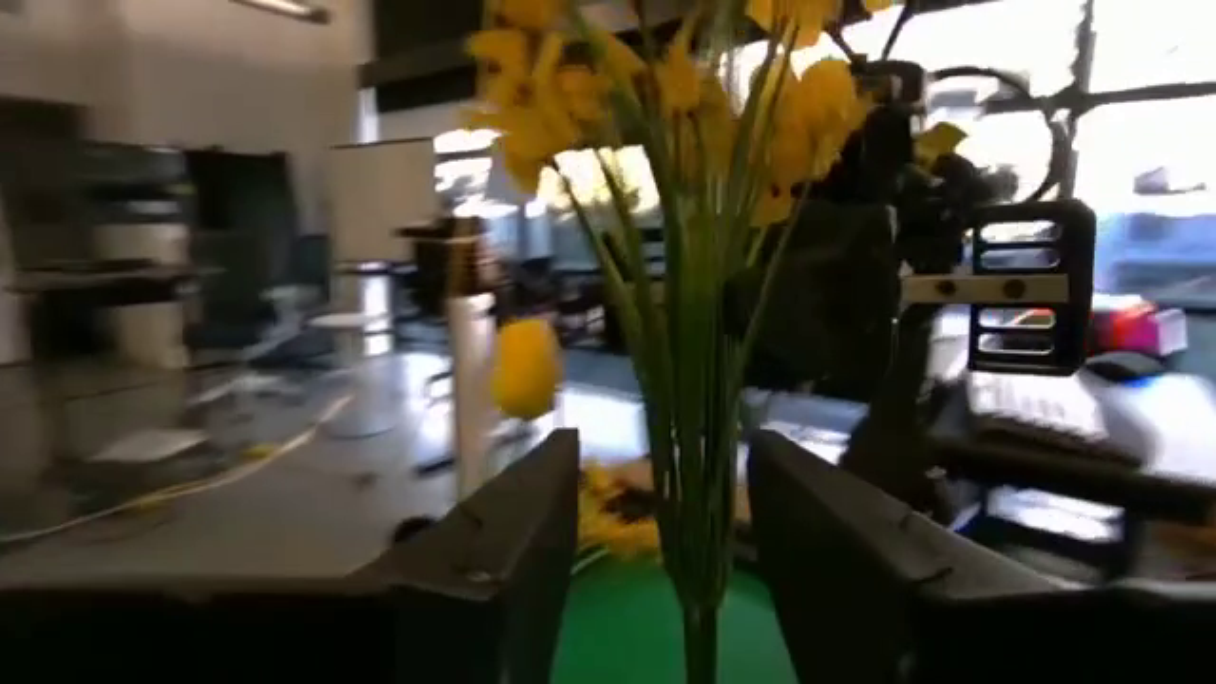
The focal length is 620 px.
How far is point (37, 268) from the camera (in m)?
2.53
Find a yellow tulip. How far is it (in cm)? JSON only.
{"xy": [525, 379], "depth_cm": 28.3}
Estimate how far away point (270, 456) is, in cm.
326.5
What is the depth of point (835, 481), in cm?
8.2
